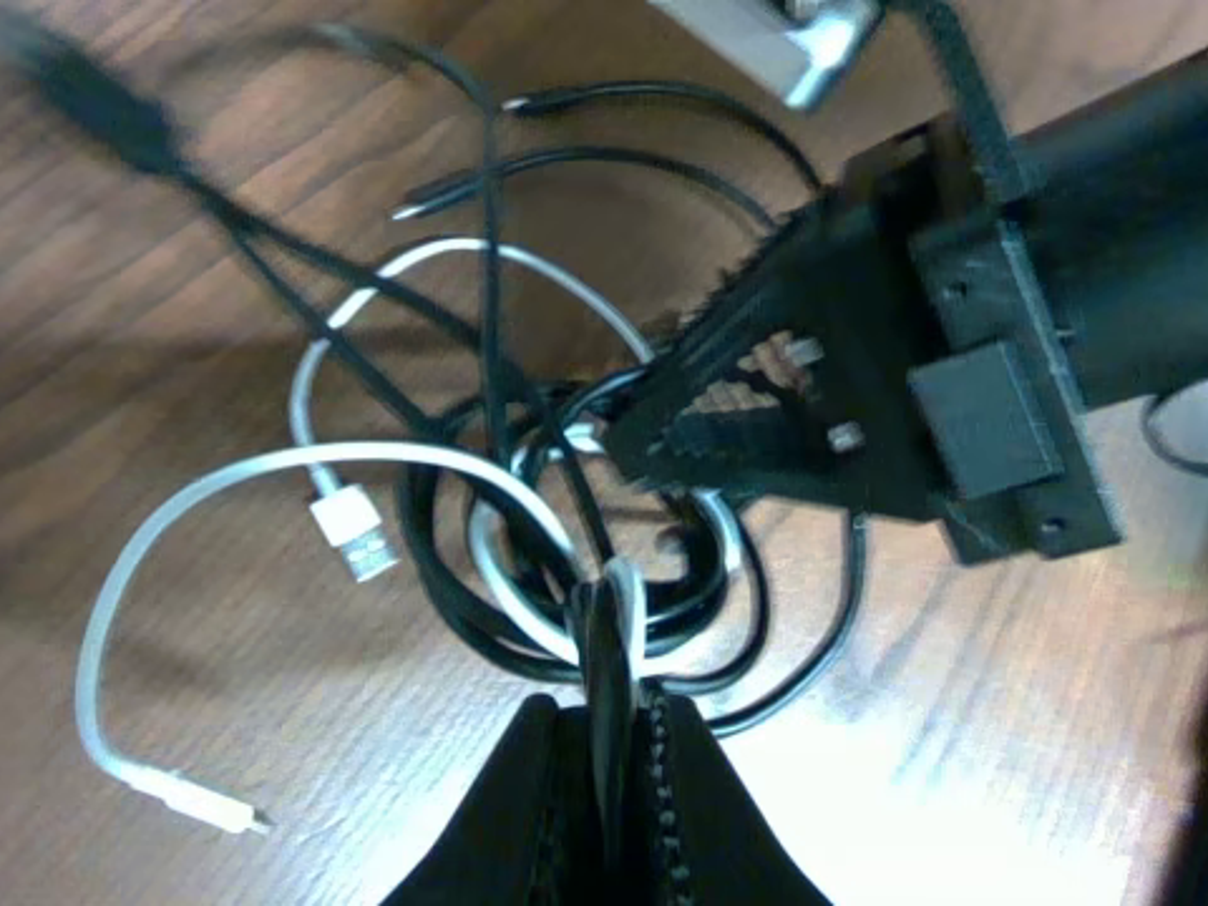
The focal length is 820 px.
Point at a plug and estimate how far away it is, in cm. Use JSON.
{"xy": [343, 512], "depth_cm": 23.6}
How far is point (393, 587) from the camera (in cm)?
24.0
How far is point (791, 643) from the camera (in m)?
0.280
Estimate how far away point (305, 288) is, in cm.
24.9
